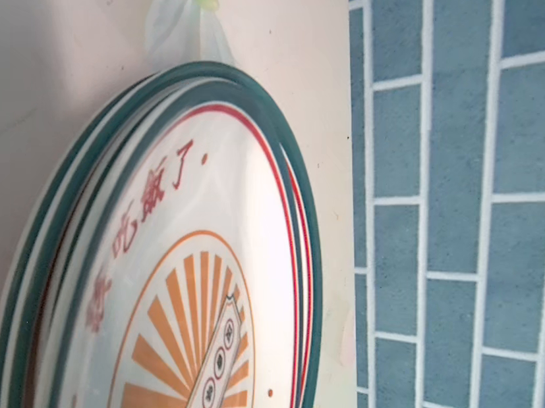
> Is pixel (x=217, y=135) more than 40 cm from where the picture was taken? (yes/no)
no
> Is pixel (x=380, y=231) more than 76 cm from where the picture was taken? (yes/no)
no
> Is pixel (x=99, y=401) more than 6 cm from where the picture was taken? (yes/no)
yes
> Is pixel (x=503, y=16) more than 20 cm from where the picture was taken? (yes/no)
yes
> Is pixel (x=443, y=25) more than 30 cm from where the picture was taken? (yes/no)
yes
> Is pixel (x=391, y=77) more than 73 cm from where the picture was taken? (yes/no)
no
